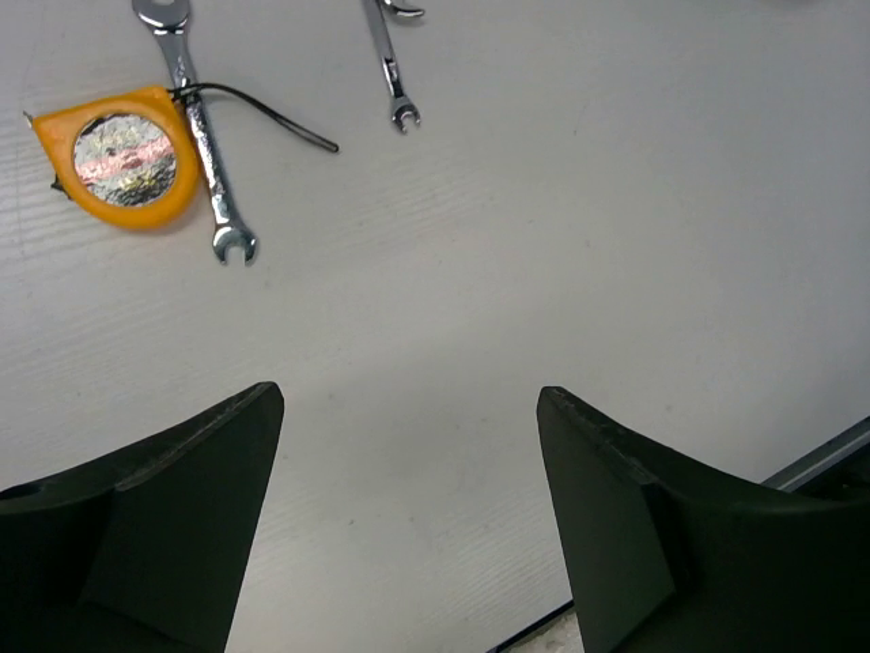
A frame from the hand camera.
### fingertips to the silver wrench at (167, 19) under 10 centimeters?
A. No B. Yes
A

